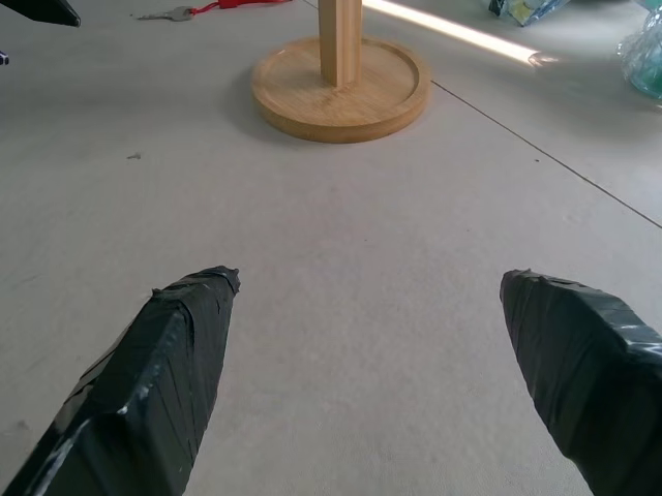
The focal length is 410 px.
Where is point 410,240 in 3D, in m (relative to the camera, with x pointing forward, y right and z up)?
(0.205, 0.043, 0.003)

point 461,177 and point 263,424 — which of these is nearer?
point 263,424

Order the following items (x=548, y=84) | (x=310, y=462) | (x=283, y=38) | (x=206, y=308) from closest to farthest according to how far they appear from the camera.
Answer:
(x=206, y=308) < (x=310, y=462) < (x=548, y=84) < (x=283, y=38)

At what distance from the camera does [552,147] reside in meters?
0.248

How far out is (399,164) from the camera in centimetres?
24.2

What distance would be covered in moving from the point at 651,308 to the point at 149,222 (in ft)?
0.804

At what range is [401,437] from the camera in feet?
0.480

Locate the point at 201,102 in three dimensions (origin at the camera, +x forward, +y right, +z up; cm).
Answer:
(29.1, -8.9, 10.4)

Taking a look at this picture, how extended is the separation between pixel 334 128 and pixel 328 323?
12.8 centimetres

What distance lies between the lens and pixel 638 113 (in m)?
0.269

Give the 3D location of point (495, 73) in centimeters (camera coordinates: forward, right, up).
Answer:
(30.6, 13.0, 13.2)

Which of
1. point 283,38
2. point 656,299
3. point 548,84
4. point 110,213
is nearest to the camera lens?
point 656,299

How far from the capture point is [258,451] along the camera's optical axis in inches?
5.75

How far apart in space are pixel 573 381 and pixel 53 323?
7.87 inches

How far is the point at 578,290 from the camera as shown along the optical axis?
7.6cm

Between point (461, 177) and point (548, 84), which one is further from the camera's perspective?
point (548, 84)

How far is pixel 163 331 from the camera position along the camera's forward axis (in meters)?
0.065

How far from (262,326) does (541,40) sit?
0.336 metres

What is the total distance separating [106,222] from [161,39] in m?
0.217

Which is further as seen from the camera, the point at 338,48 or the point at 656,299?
the point at 338,48

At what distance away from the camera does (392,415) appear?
15.1cm

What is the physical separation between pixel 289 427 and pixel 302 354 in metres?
0.029

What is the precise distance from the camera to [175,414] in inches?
2.51
